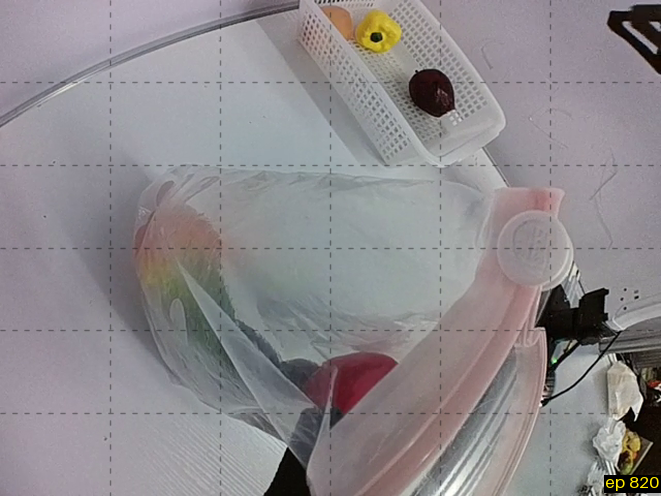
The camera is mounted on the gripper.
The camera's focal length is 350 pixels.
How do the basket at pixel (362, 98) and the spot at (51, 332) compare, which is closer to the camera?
The spot at (51, 332)
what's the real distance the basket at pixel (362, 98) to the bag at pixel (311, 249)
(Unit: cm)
21.2 centimeters
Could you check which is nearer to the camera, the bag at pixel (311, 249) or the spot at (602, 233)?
The bag at pixel (311, 249)
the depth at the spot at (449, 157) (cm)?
42.5 centimeters
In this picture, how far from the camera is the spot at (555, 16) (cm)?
41.9 centimeters
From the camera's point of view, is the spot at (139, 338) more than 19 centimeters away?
Yep
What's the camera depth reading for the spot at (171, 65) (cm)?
40.6 centimeters
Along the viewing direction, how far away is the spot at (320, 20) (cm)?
41.3 centimeters
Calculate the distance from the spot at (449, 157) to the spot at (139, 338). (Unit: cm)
42.1 centimeters
